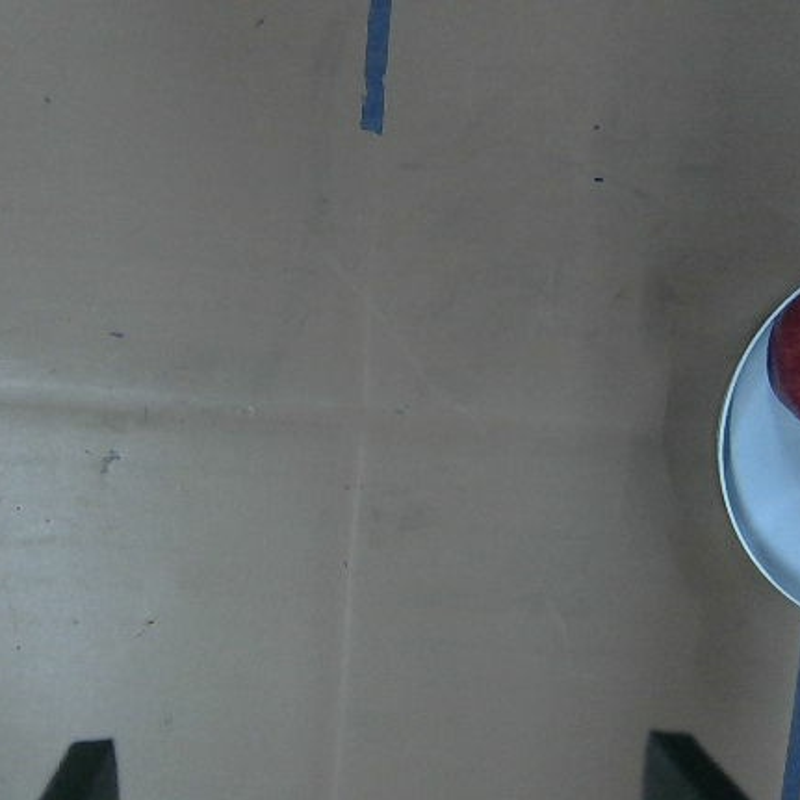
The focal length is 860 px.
Up/down to aim the jaws at the plate at pixel (780, 468) (camera frame) ... Up
fingers to the plate at pixel (780, 468) forward along the gripper's pointing direction ... 0.248m
lateral correction for the plate at pixel (780, 468) ... Right
